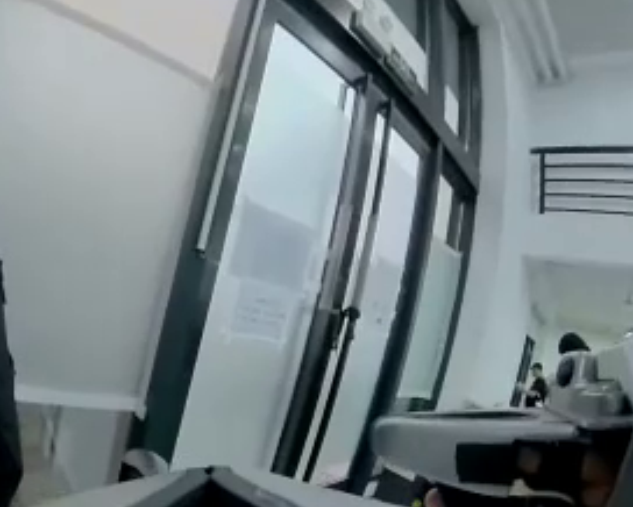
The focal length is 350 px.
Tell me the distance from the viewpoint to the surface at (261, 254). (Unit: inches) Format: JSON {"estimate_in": 55.7}
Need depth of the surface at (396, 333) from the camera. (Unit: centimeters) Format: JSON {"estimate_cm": 233.8}
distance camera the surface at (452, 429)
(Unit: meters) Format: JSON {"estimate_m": 0.160}
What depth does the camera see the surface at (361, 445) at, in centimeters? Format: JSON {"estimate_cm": 216.4}
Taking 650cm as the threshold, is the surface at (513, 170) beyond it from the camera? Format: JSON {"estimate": false}
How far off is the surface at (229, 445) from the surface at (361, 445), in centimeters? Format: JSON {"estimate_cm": 115.0}
